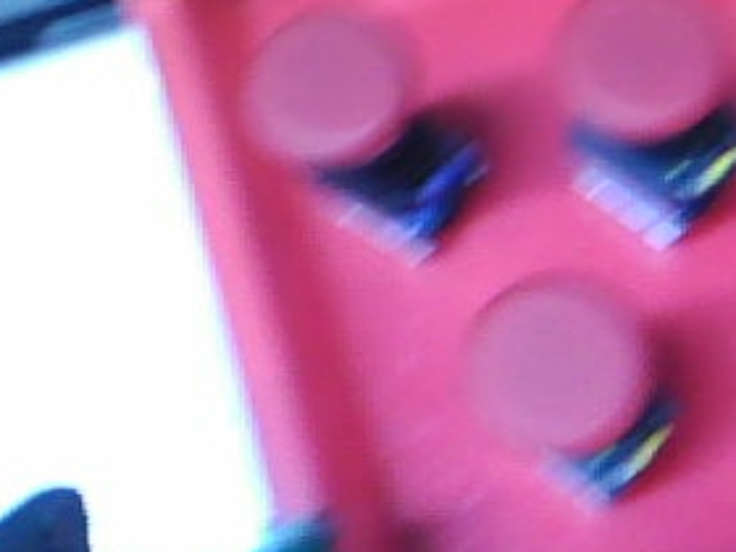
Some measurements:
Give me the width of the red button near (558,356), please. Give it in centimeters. 3.6 centimeters wide.
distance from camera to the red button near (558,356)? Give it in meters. It's 0.256 meters away.
